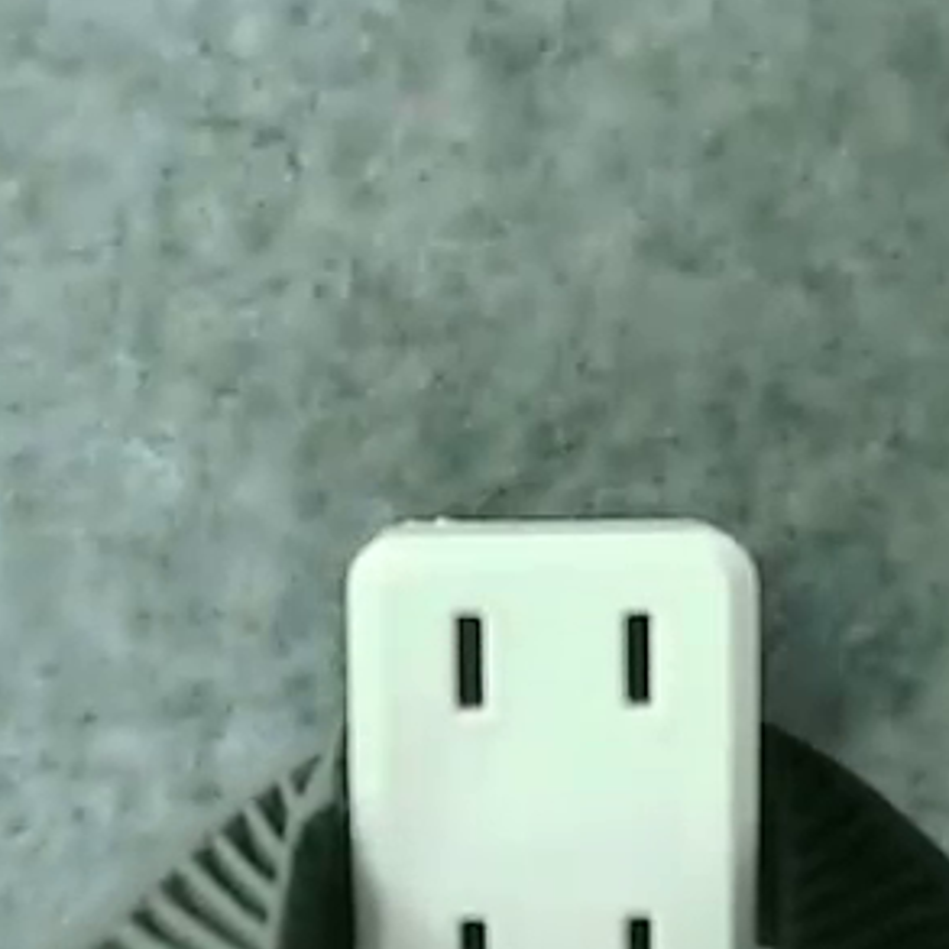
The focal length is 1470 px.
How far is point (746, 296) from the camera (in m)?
0.106
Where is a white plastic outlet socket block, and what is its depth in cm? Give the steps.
Position in the image: (555, 678)
Edges: (357, 887), (753, 887)
Span in the image = 753 - 357 = 396 px
Real span: about 2.7 cm
Depth = focal length * real span / span in the image = 1470 * 2.7 / 396 = 10.0 cm
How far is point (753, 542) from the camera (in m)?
0.110
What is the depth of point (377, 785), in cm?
10.1
